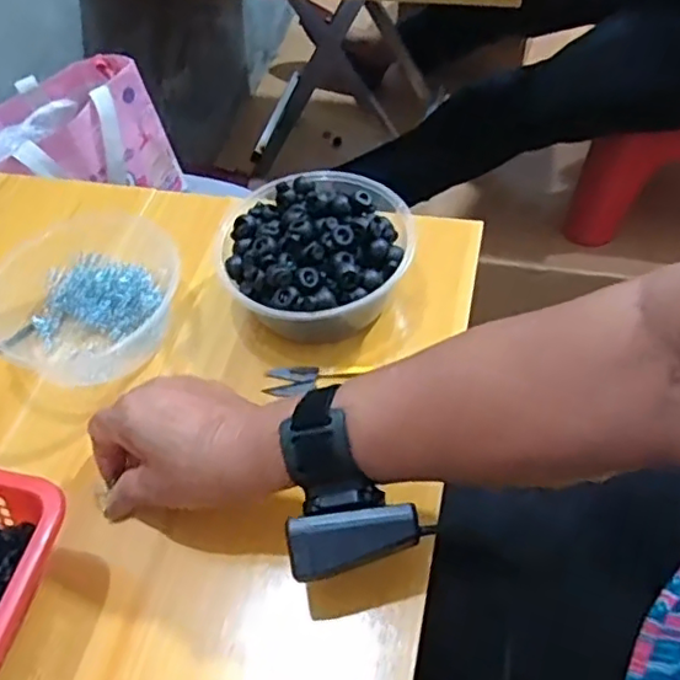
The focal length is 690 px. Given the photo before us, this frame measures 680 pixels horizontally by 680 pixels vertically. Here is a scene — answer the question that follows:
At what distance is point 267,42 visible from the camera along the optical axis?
1560 mm

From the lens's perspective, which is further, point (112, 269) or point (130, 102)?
point (130, 102)

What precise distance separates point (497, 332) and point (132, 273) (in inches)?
12.32

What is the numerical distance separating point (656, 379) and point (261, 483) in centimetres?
19.7

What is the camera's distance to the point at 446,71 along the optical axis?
1.48 meters

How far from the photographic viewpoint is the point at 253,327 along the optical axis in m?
0.52

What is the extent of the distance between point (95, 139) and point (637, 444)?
0.65 metres

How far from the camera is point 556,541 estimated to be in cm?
39.8

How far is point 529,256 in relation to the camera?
1.34 metres

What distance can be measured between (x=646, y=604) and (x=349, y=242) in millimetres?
276

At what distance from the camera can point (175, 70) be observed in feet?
4.04

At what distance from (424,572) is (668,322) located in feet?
0.64

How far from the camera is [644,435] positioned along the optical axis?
315mm

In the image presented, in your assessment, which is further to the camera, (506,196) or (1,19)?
(506,196)

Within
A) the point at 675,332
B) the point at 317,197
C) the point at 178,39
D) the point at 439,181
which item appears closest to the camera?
the point at 675,332

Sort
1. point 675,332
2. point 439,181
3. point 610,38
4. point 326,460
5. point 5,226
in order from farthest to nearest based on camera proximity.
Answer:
point 439,181
point 610,38
point 5,226
point 326,460
point 675,332

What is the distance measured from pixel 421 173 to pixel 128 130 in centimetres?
48.2

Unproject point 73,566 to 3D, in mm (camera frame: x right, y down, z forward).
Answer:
(-161, 135, 419)

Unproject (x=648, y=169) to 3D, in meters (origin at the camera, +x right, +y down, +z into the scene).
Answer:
(0.466, -0.262, 1.061)

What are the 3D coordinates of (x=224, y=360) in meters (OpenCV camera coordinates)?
(-0.085, 0.014, 0.507)

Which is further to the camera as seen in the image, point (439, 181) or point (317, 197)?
point (439, 181)

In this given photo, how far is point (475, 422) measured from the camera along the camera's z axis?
332 millimetres

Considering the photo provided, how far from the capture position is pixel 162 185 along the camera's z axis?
85.1 cm
